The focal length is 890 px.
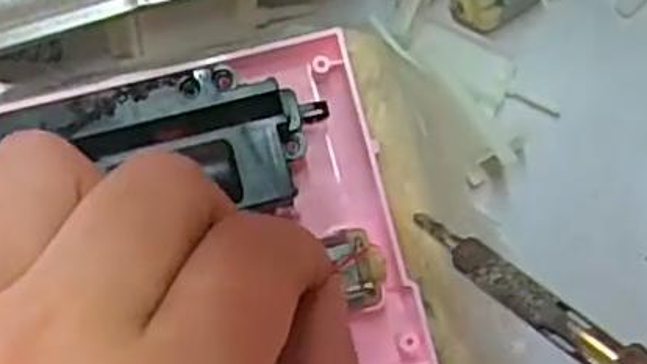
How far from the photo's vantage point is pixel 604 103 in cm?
27.6

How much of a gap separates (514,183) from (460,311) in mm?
62

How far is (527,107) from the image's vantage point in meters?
0.272

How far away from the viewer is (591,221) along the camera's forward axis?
274 mm

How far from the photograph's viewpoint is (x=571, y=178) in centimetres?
27.5

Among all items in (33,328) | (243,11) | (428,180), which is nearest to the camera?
(33,328)

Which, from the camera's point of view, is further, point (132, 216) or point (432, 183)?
point (432, 183)

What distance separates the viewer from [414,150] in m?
0.232

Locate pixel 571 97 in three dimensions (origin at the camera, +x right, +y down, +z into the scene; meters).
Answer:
(0.078, -0.026, 0.275)

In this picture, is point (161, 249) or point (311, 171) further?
point (311, 171)

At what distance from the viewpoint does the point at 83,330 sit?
0.476 feet

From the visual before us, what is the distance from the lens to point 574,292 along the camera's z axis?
0.271 meters

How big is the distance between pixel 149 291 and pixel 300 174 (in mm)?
90

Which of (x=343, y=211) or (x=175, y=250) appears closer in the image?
(x=175, y=250)

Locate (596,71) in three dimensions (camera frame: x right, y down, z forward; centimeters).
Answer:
(8.6, -3.5, 27.6)

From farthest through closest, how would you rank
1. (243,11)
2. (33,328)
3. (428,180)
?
(243,11) → (428,180) → (33,328)

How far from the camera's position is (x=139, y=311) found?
5.92 inches

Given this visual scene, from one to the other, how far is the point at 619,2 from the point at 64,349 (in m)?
0.208

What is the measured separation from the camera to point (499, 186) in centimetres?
27.0

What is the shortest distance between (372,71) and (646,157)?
10.2cm

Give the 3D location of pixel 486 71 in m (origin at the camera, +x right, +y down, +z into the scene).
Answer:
(0.050, -0.034, 0.270)

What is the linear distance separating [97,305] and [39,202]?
1.11 inches

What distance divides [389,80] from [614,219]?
0.305 feet
